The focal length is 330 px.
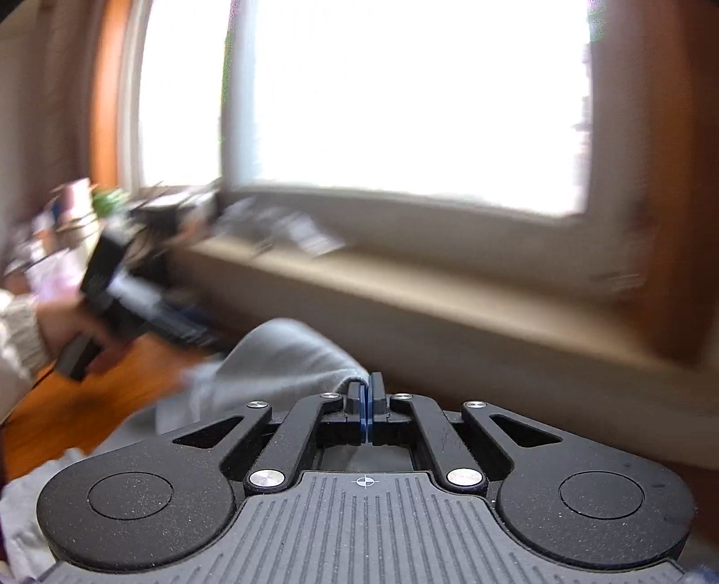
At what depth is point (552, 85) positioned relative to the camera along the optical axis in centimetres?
29.9

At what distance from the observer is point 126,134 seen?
878 millimetres

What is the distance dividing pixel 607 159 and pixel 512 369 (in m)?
0.25

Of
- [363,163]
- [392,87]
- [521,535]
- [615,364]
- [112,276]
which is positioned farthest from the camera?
[363,163]

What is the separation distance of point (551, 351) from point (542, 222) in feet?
0.55

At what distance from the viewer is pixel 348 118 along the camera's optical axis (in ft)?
1.48

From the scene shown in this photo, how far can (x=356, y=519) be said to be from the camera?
4.7 cm

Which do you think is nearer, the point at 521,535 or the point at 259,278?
the point at 521,535

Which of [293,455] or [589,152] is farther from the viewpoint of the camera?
[589,152]

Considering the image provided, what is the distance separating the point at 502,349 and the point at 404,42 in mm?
411

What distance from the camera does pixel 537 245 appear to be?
1.166 ft

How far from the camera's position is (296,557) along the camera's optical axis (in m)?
0.04

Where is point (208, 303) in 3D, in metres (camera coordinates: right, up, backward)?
(-0.275, -0.005, -0.546)

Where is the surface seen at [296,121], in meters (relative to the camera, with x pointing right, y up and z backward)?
(-0.118, 0.298, -0.500)

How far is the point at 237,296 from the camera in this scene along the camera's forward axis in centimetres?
52.0

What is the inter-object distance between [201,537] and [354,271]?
1.138ft

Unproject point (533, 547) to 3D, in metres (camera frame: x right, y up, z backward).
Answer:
(0.026, -0.039, -0.038)

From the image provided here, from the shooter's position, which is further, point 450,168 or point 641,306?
point 450,168

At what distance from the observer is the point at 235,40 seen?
0.47 m

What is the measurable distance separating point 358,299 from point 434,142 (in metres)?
0.24

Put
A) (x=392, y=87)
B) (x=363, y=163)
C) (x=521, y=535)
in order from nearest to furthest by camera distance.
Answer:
(x=521, y=535)
(x=392, y=87)
(x=363, y=163)

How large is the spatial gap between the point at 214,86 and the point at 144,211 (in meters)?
0.34

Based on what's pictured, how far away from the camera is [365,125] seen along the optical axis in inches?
17.47
